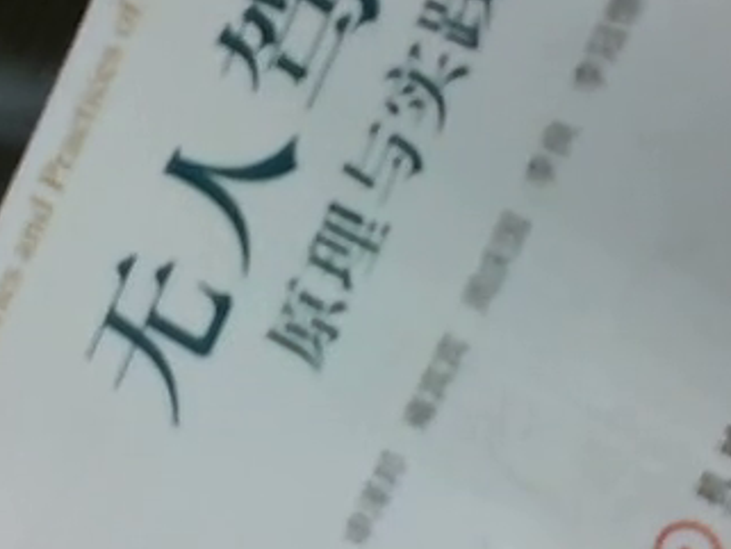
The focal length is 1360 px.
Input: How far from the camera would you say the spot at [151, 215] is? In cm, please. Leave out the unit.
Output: 17.4
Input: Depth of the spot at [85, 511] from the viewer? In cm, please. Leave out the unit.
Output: 17.2
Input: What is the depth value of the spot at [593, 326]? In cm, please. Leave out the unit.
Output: 15.4
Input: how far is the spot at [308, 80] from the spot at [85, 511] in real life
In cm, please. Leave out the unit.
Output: 6.1
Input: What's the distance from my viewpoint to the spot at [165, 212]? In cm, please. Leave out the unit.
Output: 17.3
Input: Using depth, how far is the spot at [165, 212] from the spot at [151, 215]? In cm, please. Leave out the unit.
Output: 0.2
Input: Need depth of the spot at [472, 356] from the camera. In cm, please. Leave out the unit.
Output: 15.8
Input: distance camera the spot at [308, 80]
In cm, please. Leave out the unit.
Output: 16.9
